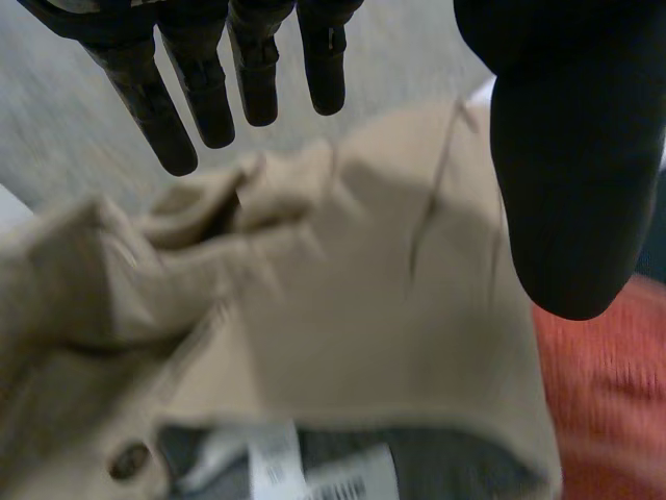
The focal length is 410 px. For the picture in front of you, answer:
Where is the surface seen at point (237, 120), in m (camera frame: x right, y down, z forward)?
(-0.116, -0.161, 0.492)

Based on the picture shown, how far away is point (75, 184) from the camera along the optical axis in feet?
1.523

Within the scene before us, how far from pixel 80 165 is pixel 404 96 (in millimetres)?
402

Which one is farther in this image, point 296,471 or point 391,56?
point 391,56

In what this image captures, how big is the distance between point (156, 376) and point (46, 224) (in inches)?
3.78

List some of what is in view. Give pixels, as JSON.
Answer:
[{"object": "button", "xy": [131, 458]}, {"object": "beige garment", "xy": [343, 313]}]

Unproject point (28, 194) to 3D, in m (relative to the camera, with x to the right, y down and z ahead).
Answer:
(-0.343, -0.067, 0.454)

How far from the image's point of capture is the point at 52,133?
0.445 meters

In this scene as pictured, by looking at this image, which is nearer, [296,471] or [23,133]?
[296,471]

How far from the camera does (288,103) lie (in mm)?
502

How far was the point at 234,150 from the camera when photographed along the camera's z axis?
0.499m

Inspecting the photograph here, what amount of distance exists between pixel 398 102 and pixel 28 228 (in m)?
0.461

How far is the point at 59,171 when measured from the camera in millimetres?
456

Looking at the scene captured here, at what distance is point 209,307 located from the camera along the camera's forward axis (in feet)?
0.685

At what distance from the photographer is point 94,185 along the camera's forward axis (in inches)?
18.48

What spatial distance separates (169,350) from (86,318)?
4.6cm

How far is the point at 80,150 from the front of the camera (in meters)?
0.456

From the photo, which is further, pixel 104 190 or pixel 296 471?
pixel 104 190
